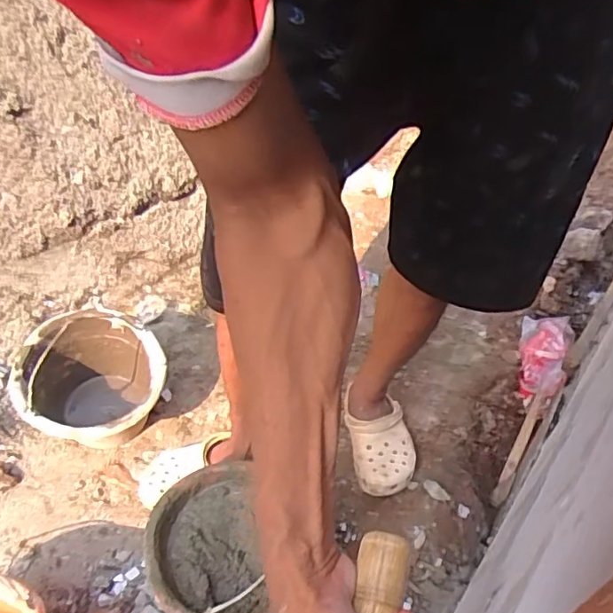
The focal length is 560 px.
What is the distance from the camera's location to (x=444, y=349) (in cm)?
121.7

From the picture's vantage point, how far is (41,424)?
0.87 m

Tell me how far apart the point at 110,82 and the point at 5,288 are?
1.524 feet

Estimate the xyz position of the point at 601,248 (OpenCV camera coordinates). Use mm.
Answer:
(727, -128, 1445)

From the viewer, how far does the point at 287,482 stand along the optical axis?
331mm

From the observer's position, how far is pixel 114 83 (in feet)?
4.02

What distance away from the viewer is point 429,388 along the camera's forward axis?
1.13m

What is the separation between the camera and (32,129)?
1146mm

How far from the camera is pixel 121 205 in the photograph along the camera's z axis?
123.8 centimetres

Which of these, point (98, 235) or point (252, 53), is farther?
point (98, 235)

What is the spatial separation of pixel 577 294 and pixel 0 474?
4.346ft

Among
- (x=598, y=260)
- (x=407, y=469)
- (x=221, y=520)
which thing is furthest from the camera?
(x=598, y=260)

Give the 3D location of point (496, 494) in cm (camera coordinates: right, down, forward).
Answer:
(37.7, 37.7, 106.8)

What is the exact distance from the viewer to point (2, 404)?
102.9cm

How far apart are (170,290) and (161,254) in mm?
84

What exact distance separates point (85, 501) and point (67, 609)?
0.18m

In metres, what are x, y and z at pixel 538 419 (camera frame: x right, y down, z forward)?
(0.477, 0.239, 1.140)

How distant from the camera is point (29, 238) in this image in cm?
114.3

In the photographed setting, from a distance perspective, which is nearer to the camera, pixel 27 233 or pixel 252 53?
pixel 252 53

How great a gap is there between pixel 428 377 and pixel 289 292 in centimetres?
85.7

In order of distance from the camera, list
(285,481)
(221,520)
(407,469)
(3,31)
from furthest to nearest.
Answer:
1. (3,31)
2. (407,469)
3. (221,520)
4. (285,481)

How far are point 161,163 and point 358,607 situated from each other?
3.725ft
